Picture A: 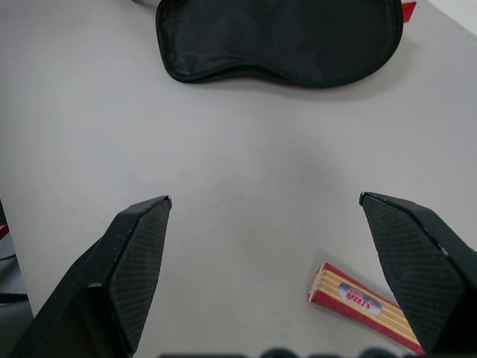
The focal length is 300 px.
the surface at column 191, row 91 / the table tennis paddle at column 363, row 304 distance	25.4cm
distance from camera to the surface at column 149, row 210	8.4cm
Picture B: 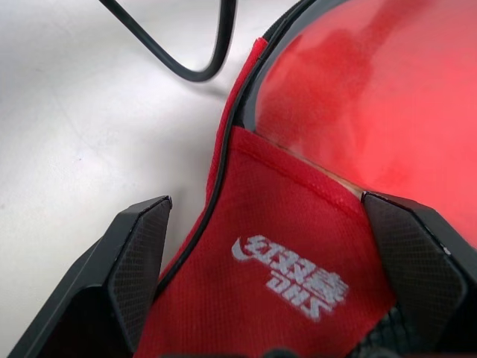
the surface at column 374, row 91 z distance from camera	11.8cm
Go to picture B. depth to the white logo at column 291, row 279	8.7cm
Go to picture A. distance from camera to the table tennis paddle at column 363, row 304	20.6cm
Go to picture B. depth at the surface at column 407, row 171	11.2cm
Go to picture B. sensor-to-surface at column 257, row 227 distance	9.5cm
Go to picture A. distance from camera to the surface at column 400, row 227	8.1cm
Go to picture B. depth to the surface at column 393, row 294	8.4cm
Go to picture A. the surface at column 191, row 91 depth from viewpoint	31.8cm
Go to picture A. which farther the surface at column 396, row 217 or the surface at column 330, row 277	The surface at column 330, row 277
